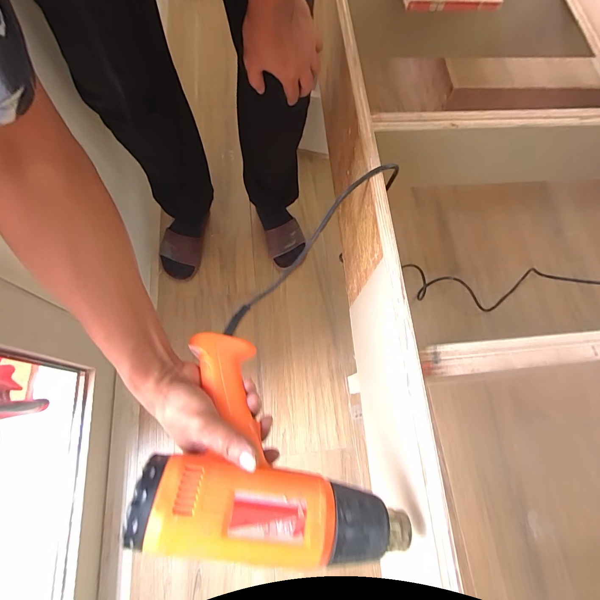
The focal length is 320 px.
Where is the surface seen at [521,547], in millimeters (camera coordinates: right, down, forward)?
(456, 509, 661)

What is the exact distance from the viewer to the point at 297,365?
77.5 cm

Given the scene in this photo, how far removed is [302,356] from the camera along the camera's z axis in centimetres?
78.5

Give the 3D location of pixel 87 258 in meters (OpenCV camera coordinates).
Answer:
(-0.182, -0.036, 0.274)

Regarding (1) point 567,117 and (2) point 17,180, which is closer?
(2) point 17,180

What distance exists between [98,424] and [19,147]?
22.95 inches

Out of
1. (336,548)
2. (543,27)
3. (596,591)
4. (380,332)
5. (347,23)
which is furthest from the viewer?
(543,27)

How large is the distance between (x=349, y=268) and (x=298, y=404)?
361 mm

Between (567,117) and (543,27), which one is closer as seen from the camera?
(567,117)

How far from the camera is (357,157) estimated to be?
485 mm

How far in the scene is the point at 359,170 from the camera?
1.572 ft

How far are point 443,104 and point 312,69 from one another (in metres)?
0.704

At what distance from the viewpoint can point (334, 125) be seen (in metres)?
0.633

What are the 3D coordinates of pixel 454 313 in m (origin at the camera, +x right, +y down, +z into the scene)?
(0.419, 0.037, 0.871)

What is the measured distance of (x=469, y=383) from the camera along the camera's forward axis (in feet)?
2.578

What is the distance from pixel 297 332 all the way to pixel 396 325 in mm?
452

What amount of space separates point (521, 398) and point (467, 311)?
23.9cm

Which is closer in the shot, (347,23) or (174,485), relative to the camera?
(174,485)

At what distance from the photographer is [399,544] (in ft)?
0.949

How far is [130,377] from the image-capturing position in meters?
0.289

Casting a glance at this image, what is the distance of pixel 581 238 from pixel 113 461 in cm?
135.1

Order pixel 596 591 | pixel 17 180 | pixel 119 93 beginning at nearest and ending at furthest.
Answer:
pixel 17 180 < pixel 119 93 < pixel 596 591

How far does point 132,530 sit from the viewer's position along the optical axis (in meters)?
0.236
